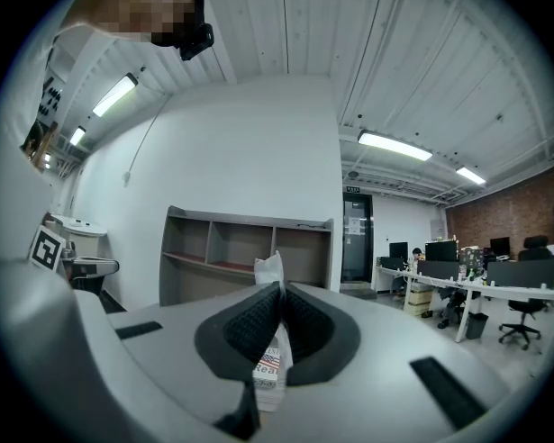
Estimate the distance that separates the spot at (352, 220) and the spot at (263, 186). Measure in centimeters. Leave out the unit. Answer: 350.2
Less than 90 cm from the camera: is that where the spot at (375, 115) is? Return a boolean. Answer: false
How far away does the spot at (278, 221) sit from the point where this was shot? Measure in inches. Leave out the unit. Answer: 28.0
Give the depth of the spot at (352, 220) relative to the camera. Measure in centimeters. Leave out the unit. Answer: 348.5
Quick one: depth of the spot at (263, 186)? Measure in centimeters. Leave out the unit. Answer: 76.7
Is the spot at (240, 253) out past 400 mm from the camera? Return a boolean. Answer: true
